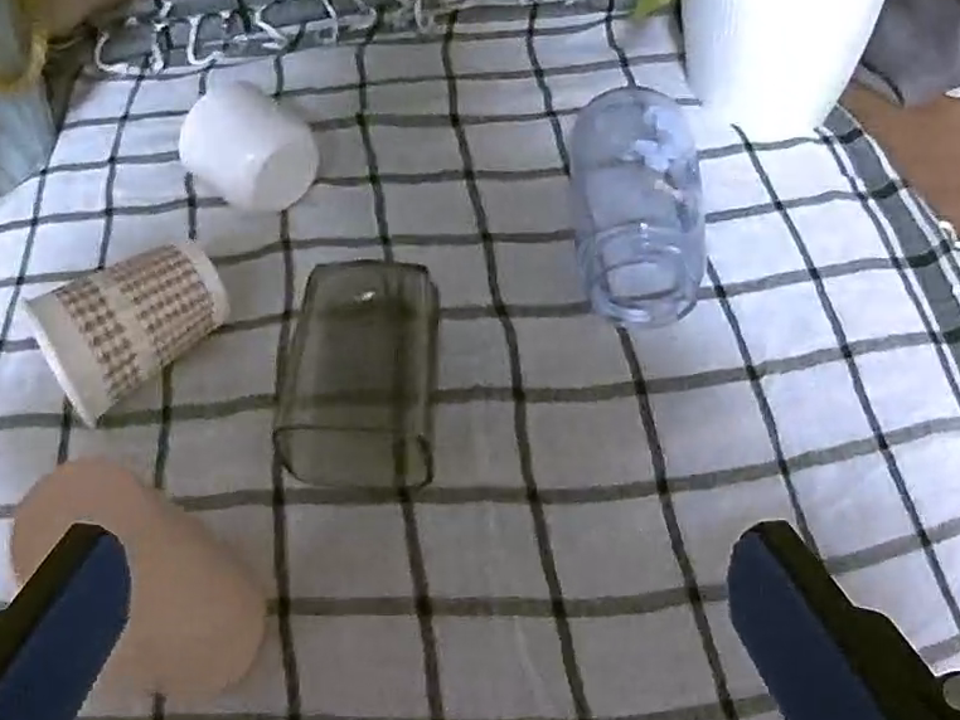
How much jaw opening does the patterned paper cup at column 127, row 330 require? Round it. -> About 6 cm.
Report the depth value at the white cup at column 250, row 145. Round it. -> About 42 cm.
What depth would a depth sensor at the camera report for the patterned paper cup at column 127, row 330? Round it. -> About 35 cm.
Tell me how far into the scene the green plant at column 789, row 3 sits, measured from the camera. Round it. -> About 38 cm.
